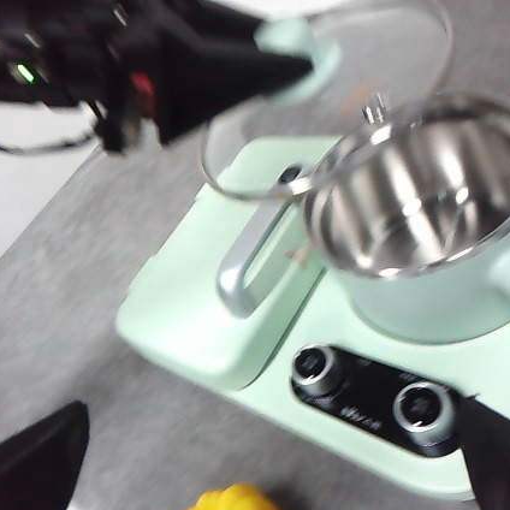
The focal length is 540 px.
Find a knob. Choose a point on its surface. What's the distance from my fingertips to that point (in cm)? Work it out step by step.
Where the fingertips would meet: at (277, 417), depth ≈ 12.3 cm
Knob: at (425, 414), depth ≈ 32.8 cm
Forward = object depth − fingertip depth = 32.8 − 12.3 = 20.5 cm
Right of the fingertips ≈ 9.1 cm
Down from the fingertips ≈ 4.7 cm
Total distance = √(forward² + right² + down²) = √(20.5² + 9.1² + 4.7²) = 22.9 cm
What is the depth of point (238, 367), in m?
0.413
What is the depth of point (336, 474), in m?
0.411
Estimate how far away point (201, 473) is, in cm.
46.8
